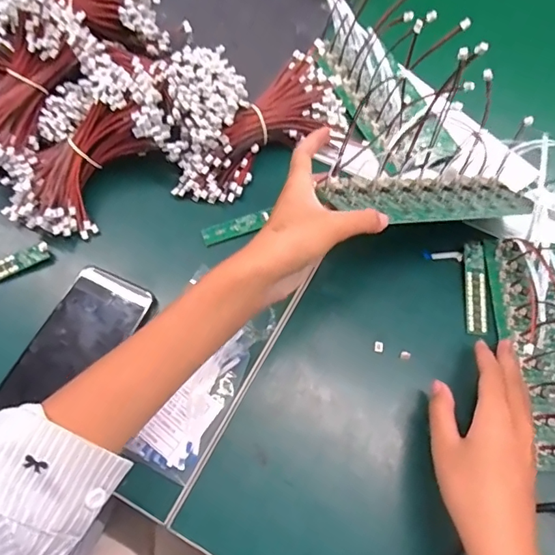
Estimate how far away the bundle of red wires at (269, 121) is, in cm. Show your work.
Edges: (173, 154), (341, 100)
Physical span ≈ 17.3 cm
Span in the image = √((341 - 173)² + (154 - 100)²) = 176 px
Focal length ≈ 490 px
Depth = focal length × physical span / span in the image = 490 × 17.3 / 176 = 48.2 cm
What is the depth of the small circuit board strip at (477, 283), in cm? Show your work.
Edges: (473, 241), (477, 335)
Physical span ≈ 8.3 cm
Span in the image = √((477 - 473)² + (335 - 241)²) = 94 px
Depth = focal length × physical span / span in the image = 490 × 8.3 / 94 = 43.3 cm
